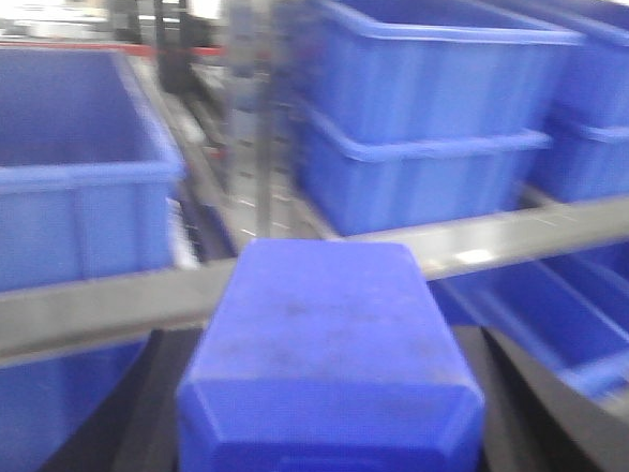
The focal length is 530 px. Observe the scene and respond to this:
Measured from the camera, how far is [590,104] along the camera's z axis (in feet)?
2.767

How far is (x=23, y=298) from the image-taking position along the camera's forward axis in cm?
62.5

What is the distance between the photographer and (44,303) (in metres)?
0.636

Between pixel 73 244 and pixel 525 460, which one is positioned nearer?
pixel 525 460

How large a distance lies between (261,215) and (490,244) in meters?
0.399

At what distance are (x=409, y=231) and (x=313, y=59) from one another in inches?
11.94

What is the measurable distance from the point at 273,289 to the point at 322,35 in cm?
72.8

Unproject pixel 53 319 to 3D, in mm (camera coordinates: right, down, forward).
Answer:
(-311, 99, 647)

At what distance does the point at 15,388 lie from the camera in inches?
39.01

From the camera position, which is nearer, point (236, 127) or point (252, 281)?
point (252, 281)

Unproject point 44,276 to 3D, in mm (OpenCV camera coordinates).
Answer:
(-316, 47, 635)

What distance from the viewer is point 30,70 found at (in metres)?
0.986

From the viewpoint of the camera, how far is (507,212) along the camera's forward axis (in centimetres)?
92.2

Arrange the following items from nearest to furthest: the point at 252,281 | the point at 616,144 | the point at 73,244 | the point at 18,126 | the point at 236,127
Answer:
the point at 252,281 < the point at 73,244 < the point at 236,127 < the point at 616,144 < the point at 18,126

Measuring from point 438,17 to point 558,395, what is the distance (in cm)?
103.1

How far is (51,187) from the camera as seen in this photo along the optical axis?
1.908 feet

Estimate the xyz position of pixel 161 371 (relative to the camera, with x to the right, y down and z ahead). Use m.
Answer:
(-0.027, 0.024, 0.096)

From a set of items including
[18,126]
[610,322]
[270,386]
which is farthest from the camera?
[610,322]

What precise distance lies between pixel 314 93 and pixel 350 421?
0.801m

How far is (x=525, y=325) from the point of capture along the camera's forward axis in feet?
4.871

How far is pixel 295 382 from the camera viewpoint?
75mm

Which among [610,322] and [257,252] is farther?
[610,322]
